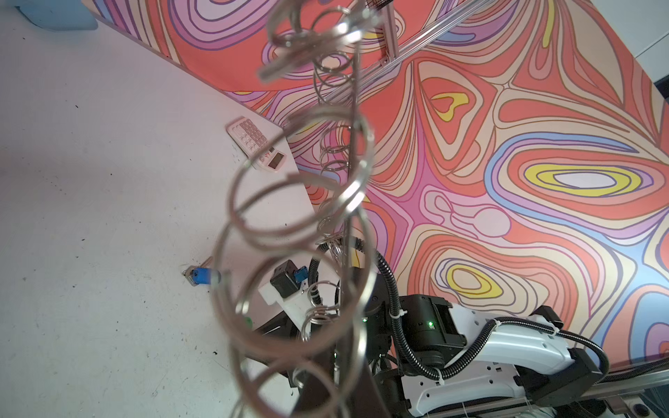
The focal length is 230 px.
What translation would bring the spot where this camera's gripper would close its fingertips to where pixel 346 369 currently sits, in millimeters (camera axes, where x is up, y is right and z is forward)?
(5, 4, -24)

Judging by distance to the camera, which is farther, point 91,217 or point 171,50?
point 171,50

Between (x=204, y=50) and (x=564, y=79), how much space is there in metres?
0.926

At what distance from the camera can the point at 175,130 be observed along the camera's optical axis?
1.349 ft

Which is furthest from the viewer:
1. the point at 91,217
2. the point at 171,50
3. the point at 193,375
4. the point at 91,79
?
the point at 171,50

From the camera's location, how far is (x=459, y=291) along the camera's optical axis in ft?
2.347

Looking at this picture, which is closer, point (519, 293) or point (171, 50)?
point (171, 50)

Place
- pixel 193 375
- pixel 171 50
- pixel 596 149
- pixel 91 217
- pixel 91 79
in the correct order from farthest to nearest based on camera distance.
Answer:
1. pixel 596 149
2. pixel 171 50
3. pixel 91 79
4. pixel 193 375
5. pixel 91 217

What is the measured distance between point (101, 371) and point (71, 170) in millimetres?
199

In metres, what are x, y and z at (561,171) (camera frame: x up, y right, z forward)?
(0.085, 0.609, 0.634)

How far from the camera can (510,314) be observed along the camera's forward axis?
672 mm

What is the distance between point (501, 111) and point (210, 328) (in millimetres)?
859

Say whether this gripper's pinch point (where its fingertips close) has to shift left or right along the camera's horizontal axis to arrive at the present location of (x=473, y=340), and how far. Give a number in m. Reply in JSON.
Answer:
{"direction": "right", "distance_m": 0.184}

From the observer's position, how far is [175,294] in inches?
11.84

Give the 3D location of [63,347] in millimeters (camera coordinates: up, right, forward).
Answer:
(-115, -237, 203)

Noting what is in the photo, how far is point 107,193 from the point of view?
280 millimetres

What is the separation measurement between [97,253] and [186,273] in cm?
9.7

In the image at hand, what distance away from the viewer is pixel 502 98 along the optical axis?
687 millimetres

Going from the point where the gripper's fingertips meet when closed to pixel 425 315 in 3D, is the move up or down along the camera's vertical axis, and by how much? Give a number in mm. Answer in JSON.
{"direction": "down", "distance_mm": 84}

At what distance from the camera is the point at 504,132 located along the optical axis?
2.236 feet

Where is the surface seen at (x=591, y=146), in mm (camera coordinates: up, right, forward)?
(145, 669, 612)

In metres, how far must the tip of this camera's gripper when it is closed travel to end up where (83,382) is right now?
0.264

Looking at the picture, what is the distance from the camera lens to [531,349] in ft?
1.078

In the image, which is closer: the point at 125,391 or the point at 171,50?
the point at 125,391

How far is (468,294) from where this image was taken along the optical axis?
0.707m

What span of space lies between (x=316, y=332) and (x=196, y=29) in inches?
23.03

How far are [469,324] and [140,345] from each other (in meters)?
0.401
